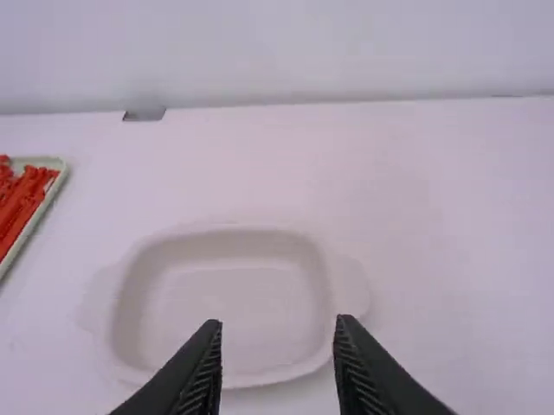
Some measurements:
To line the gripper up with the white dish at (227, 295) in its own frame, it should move 5.0 cm left and 14.1 cm down.
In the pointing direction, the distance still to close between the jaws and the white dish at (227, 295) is 18.6 cm.
